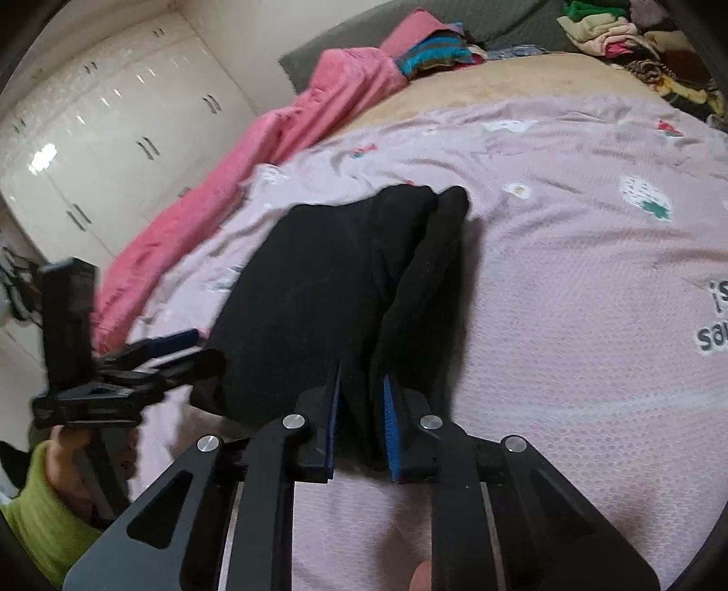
Please report the distance between the lens and the point at (192,227). Roughly is fine.
Answer: 642 millimeters from the camera.
Depth reading at the point at (212,152)? Roughly is fine.
Answer: 2029 millimeters or so.
Which one is farther, camera-wise: the point at (539,155) or the point at (331,491)?
Answer: The farther one is the point at (539,155).
Which object lies further away from the lens, the point at (358,308) or the point at (322,71)?
Answer: That would be the point at (322,71).
the depth at the point at (563,436)? Roughly is fine.
Answer: Around 100 millimeters.
Please estimate how far the point at (358,308) lies from the point at (563,436). Roughly is fine.
Answer: Close to 136 millimeters.
Distance from the point at (212,152) to the point at (539,155)? Roughly is fine.
Answer: About 2646 millimeters apart.
